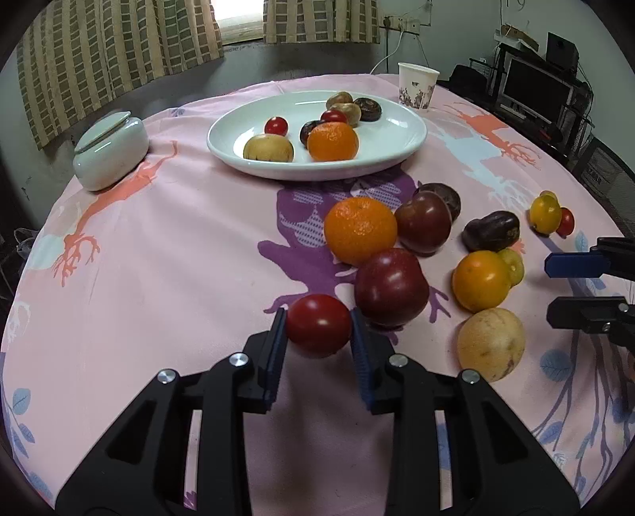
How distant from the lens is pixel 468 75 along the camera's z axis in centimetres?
77.4

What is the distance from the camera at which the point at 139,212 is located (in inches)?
7.79

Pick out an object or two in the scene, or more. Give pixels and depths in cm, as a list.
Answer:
- red tomato [318,330]: 10.3 cm
- dark plum [391,288]: 10.9 cm

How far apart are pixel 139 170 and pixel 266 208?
0.758 ft

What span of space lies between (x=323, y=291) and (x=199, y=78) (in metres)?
1.00

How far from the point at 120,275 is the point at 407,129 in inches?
13.42

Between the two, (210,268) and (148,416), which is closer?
(148,416)

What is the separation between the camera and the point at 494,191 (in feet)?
0.69

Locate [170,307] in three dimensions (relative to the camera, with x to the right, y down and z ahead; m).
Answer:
(-0.096, 0.037, 0.136)

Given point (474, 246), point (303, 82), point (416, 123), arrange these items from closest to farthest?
point (474, 246) < point (416, 123) < point (303, 82)

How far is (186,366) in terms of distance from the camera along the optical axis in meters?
0.11

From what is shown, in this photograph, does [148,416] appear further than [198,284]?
No

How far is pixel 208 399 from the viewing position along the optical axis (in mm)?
57

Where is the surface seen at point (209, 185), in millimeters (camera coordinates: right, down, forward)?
(-105, -64, 215)

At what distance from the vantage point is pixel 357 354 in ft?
0.32

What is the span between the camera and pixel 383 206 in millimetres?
144

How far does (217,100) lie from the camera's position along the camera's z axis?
0.40 metres

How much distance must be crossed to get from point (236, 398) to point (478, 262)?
0.14 metres
